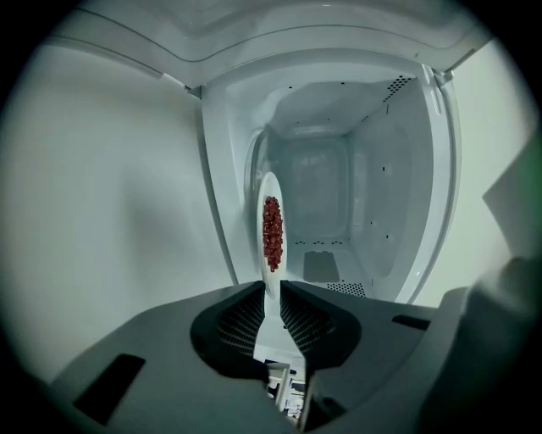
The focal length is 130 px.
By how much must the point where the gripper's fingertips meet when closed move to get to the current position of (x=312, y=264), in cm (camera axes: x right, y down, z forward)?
(8.8, 5.6, 17.2)

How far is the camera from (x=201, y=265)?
0.104 meters

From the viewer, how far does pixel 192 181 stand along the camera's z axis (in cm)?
9.9

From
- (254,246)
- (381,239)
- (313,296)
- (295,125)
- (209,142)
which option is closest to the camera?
(313,296)

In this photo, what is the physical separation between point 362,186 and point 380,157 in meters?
0.091

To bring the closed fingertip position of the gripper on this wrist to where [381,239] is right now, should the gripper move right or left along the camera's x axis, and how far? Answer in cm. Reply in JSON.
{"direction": "right", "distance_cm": 19.7}

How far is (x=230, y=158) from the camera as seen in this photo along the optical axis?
0.353ft

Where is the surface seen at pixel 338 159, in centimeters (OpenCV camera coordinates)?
(17.7, -15.4, 30.2)

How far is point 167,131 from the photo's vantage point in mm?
71

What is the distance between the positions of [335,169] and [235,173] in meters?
0.299

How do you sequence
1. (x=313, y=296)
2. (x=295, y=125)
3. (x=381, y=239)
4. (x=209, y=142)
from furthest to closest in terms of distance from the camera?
(x=295, y=125)
(x=381, y=239)
(x=209, y=142)
(x=313, y=296)

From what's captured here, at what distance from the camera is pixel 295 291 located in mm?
82

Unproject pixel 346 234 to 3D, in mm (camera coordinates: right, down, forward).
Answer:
(222, 51, 346)

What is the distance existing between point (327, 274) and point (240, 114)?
306mm

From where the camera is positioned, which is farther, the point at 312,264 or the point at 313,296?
the point at 312,264

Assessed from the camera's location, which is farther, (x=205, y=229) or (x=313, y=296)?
(x=205, y=229)

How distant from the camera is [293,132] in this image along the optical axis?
0.896ft

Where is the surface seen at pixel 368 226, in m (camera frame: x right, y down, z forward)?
(0.216, 0.021, 0.246)

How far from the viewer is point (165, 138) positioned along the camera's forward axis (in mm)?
71

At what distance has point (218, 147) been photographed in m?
0.106

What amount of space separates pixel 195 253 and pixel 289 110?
24.8 centimetres

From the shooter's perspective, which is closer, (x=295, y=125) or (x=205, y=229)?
(x=205, y=229)

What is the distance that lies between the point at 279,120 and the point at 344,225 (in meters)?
0.317

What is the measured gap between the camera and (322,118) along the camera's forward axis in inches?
8.32

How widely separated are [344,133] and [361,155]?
0.074 metres

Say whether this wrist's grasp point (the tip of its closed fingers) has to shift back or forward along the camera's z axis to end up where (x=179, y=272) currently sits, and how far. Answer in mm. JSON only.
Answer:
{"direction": "back", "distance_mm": 26}

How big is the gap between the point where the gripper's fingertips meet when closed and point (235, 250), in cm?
5.5
